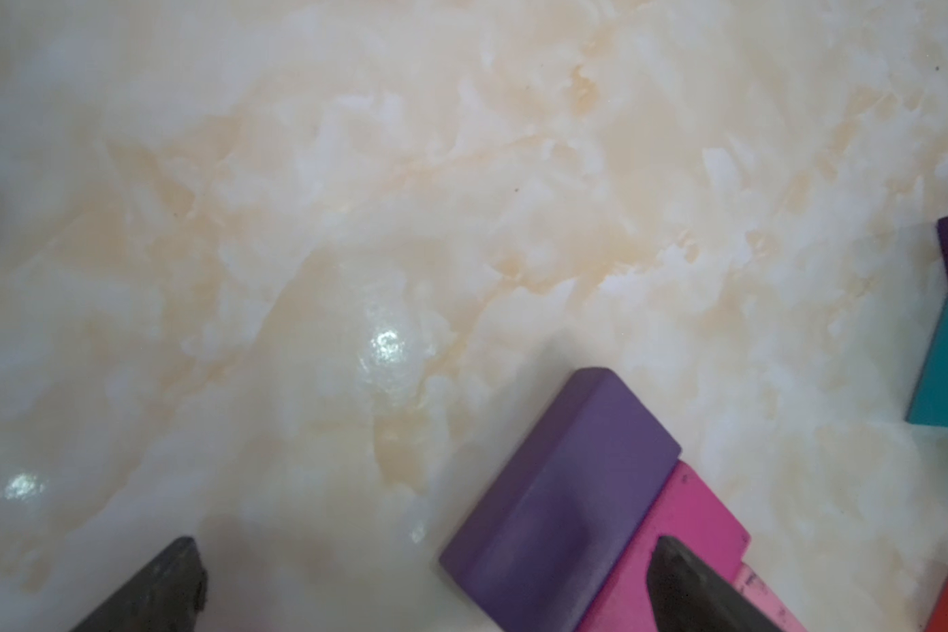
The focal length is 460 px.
The real-world length of the dark purple triangular block at (x=532, y=553) comes to approximately 5.8 cm.
The distance from the camera to the dark purple triangular block at (x=532, y=553) is 10.2 cm.
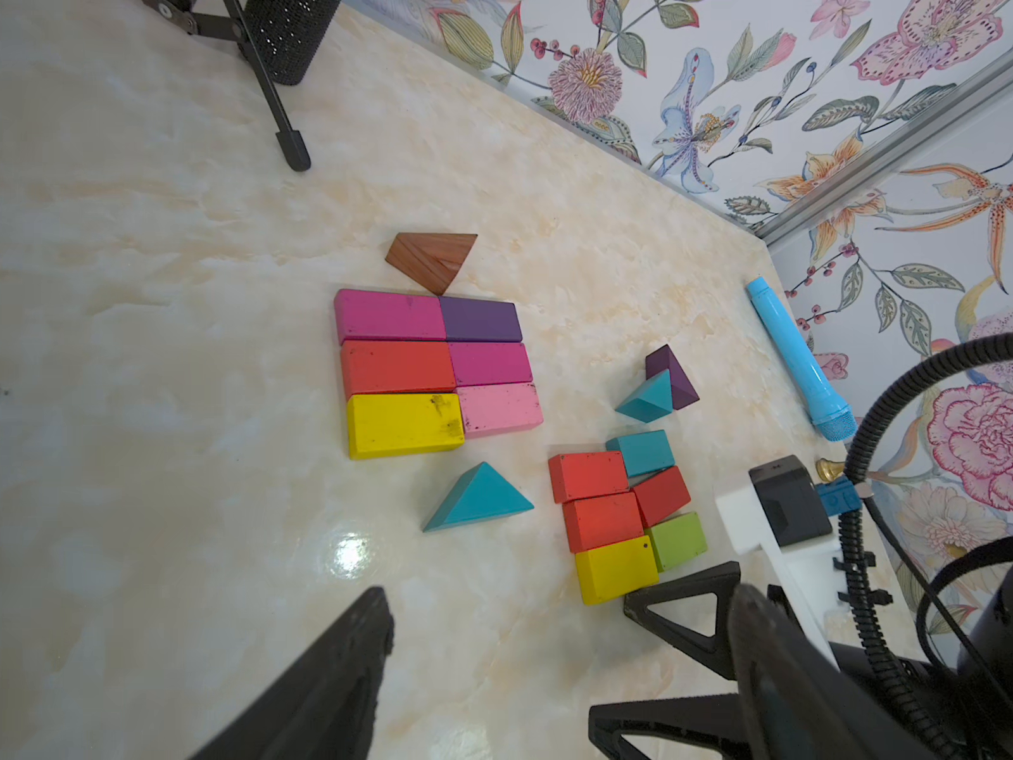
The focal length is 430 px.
The real-world length of the yellow brick at (x=398, y=423) comes to approximately 6.1 cm.
The distance from the camera to the yellow brick at (x=398, y=423) is 23.4 cm.
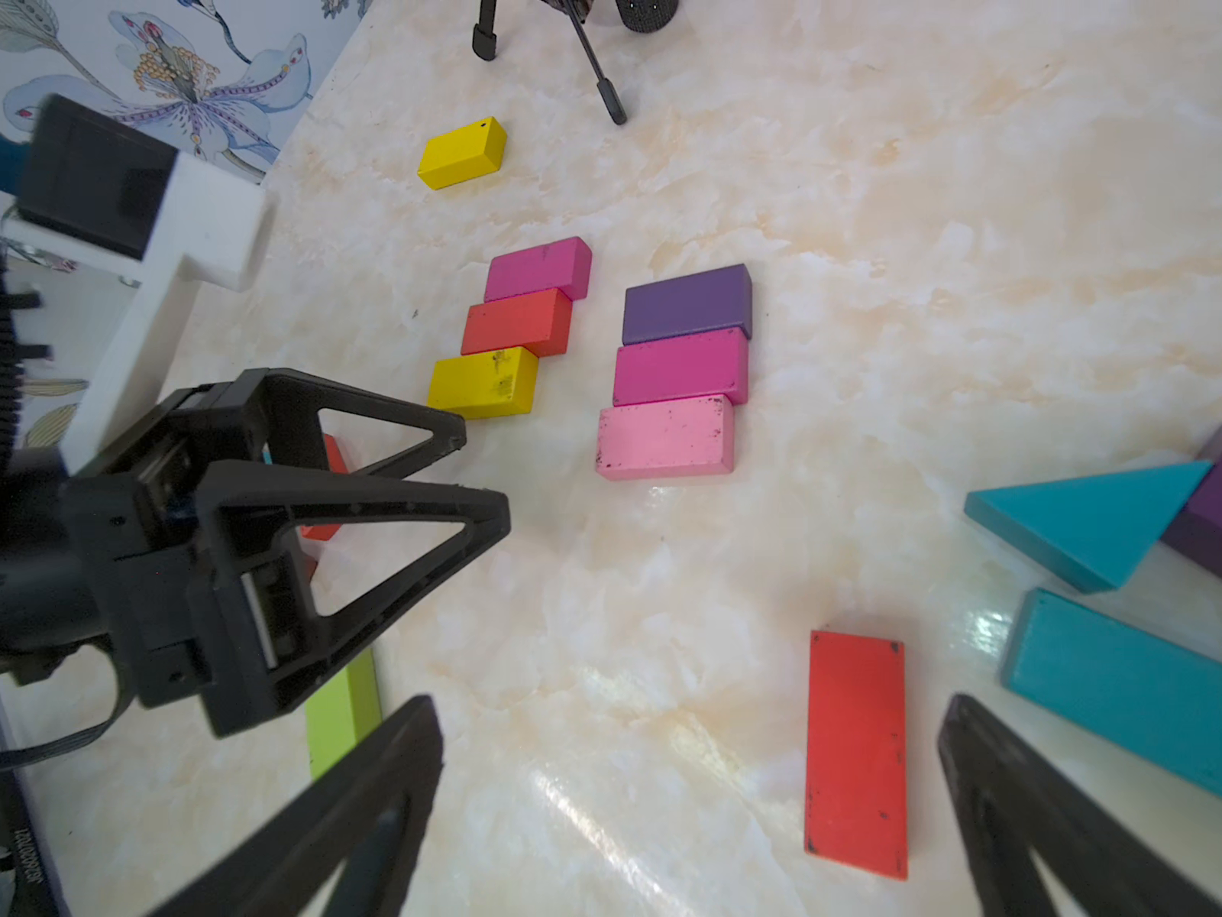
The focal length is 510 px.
The distance from the camera to the pink brick at (x=698, y=364) is 22.4 cm.
